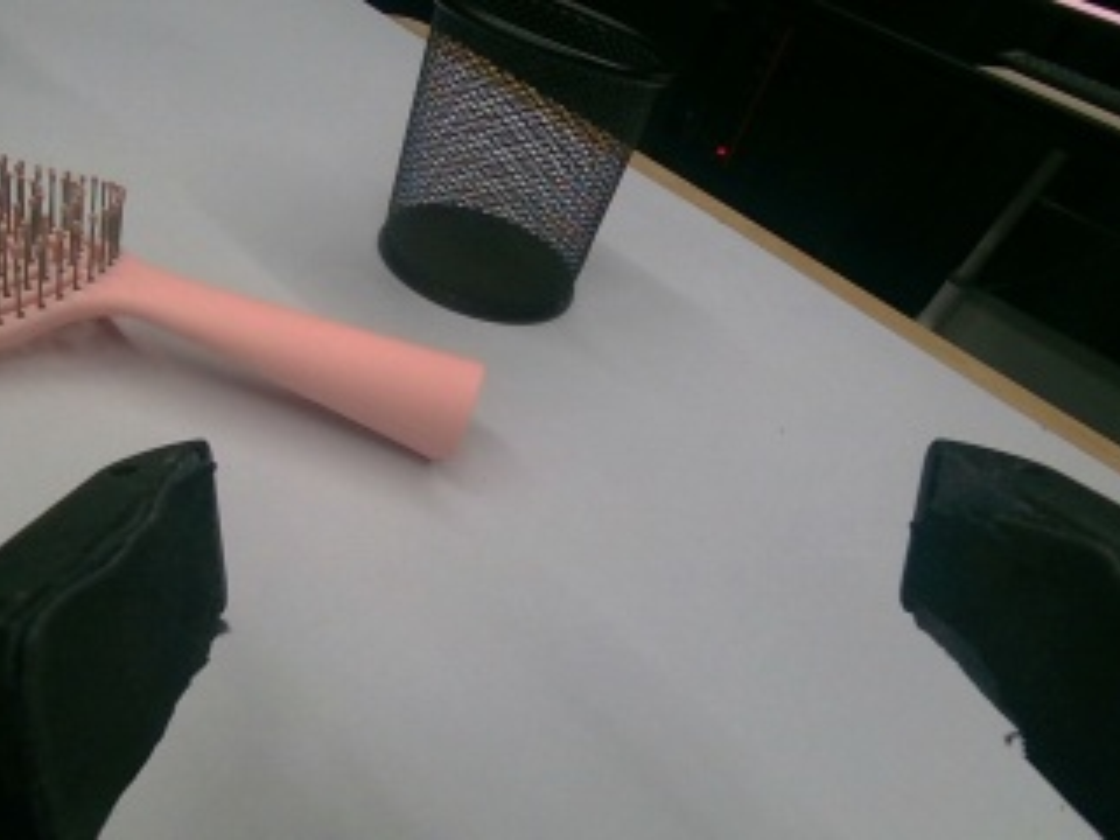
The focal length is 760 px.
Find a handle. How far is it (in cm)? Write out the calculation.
Location: (390, 383)
Opposite edges: (119, 256), (465, 416)
Span in pixels = sqrt((465 - 119)^2 + (416 - 256)^2) = 381 px
Physical span ≈ 10.5 cm
Depth = focal length * physical span / span in pixels = 760 * 10.5 / 381 = 20.9 cm
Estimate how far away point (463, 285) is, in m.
0.278
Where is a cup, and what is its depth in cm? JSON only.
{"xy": [544, 78], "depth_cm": 23.3}
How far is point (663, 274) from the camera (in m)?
0.368
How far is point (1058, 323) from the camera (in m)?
1.474
